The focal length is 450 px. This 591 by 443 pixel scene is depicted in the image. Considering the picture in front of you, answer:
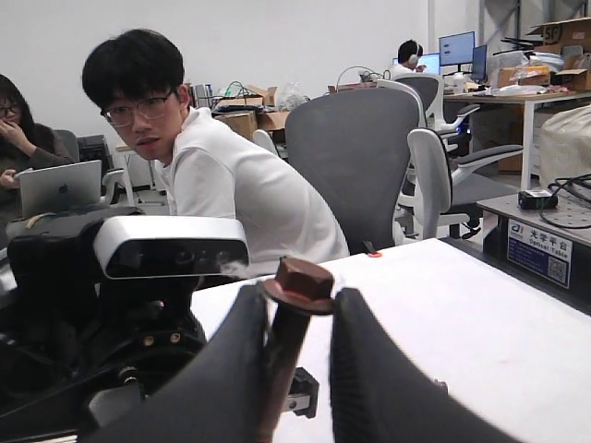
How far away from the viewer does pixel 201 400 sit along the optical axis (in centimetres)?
6.8

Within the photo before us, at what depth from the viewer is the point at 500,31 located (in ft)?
12.630

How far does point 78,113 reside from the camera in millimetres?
3137

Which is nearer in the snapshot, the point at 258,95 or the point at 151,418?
the point at 151,418

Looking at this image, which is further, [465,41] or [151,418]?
[465,41]

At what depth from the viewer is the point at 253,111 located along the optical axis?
6.960 ft

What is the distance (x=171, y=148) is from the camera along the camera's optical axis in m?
0.900

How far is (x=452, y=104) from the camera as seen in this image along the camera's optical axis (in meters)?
3.605

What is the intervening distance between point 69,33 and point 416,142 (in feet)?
9.104

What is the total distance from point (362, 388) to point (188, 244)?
0.154m

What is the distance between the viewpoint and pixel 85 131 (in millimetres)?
3180

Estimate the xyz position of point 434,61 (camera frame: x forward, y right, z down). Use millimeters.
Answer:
(3714, 1096, -1144)

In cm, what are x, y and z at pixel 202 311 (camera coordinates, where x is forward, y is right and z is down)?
(60.4, -13.2, 14.9)

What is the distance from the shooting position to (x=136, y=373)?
0.651ft

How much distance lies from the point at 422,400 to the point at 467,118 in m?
3.485

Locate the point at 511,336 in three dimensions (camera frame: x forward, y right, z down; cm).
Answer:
(49.5, 22.9, 14.8)

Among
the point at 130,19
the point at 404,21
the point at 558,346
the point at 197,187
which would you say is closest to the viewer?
the point at 558,346

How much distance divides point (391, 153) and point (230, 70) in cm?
237.9

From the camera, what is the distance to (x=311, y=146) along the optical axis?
125.3cm

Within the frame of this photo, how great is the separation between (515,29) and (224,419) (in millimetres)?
4512

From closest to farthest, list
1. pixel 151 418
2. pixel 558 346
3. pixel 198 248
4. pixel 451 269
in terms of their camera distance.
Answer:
1. pixel 151 418
2. pixel 198 248
3. pixel 558 346
4. pixel 451 269

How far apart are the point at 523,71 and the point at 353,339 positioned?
3.640m

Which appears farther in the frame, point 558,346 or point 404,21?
point 404,21
